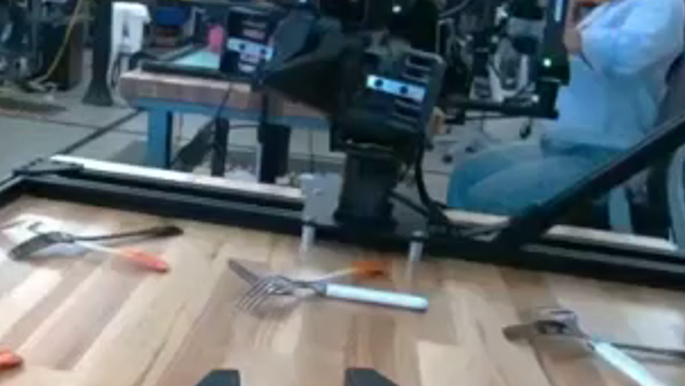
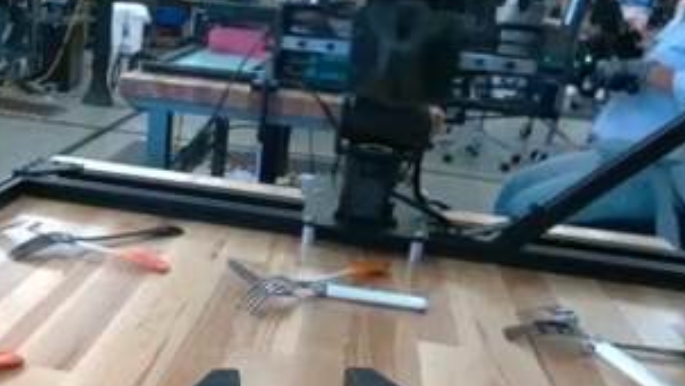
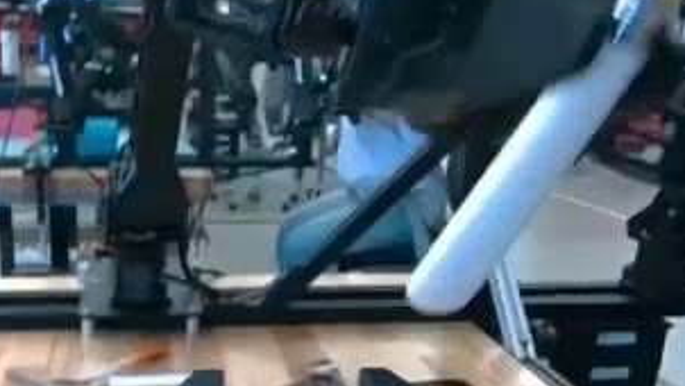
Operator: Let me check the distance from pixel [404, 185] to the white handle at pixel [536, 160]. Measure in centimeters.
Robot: They're about 59.9 cm apart.
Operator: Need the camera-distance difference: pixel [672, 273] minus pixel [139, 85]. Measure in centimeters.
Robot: Around 24.2 cm, I think.
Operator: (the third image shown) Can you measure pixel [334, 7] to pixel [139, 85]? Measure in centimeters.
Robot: About 46.3 cm.
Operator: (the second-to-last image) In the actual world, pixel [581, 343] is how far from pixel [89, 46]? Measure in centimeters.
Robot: approx 534.7 cm
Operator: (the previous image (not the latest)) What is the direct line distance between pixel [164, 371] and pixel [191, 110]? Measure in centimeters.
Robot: About 139.8 cm apart.
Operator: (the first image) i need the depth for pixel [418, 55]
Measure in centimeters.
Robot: Looks like 57.9 cm.
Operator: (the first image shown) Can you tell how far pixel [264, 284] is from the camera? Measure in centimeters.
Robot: I'd say 61.9 cm.
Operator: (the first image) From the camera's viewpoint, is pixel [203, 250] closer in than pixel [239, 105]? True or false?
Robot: true
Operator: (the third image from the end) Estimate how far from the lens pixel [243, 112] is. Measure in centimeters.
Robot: Close to 180.2 cm.
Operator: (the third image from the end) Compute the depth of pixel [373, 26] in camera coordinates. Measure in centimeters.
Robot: Approximately 60.4 cm.
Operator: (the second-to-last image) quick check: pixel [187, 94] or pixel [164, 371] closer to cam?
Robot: The nearer one is pixel [164, 371].
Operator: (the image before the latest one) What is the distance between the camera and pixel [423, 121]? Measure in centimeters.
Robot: Maybe 72.8 cm.
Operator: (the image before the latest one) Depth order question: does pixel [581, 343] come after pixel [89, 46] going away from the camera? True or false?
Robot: false
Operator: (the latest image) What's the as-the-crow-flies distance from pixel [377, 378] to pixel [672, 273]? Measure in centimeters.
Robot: Just about 87.4 cm.
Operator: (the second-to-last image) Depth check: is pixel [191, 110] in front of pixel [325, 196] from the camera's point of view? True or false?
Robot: false
